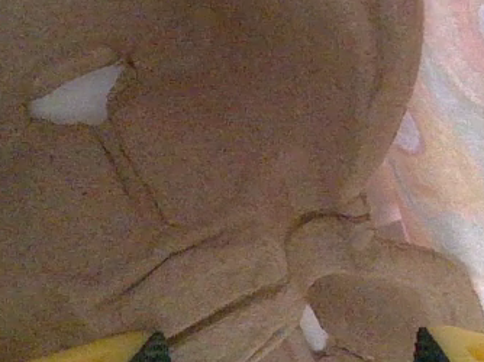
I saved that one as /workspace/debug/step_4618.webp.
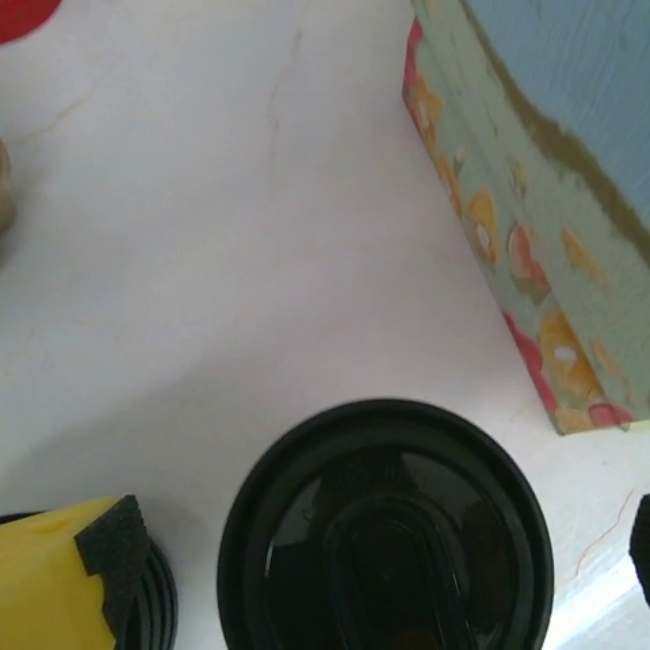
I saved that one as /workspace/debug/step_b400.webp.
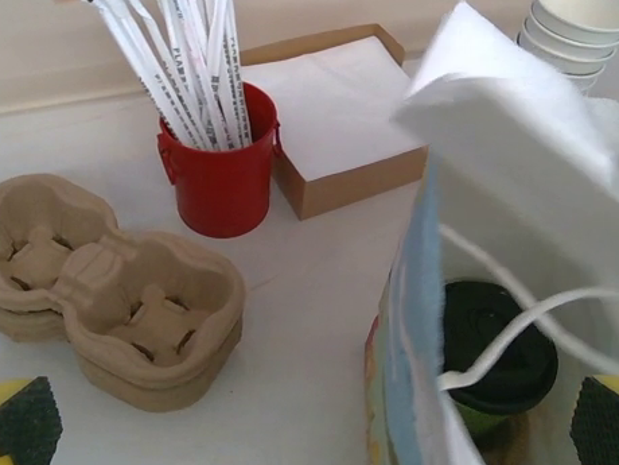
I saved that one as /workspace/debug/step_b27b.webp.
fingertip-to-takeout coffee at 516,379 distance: 24.9 cm
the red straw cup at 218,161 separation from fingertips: 34.7 cm
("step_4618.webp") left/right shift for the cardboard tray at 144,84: left: 3.0 cm
